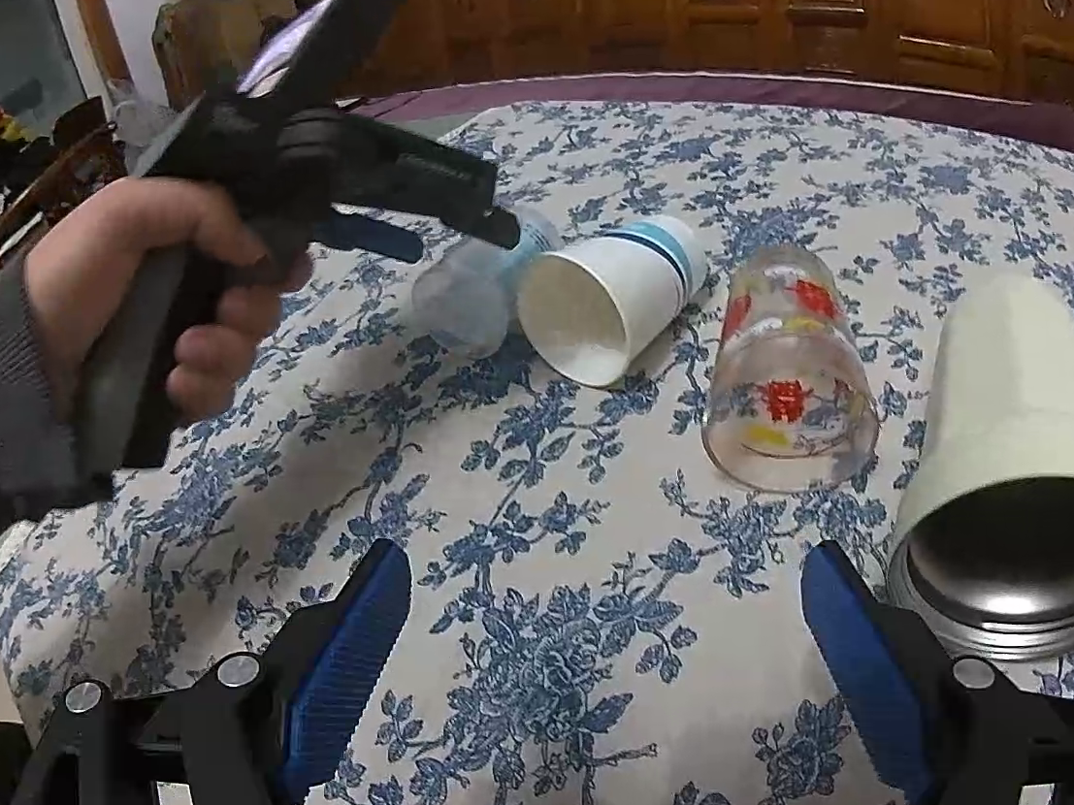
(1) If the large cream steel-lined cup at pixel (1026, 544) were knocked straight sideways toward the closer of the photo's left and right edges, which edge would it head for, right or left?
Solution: Right.
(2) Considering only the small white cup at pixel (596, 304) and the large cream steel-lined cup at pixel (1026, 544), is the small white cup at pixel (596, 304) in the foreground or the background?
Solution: The background.
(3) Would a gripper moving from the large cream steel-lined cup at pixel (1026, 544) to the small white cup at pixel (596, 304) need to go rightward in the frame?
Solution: No.
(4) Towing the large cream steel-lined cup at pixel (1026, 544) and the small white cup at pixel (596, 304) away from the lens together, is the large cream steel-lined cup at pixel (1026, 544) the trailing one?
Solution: Yes.
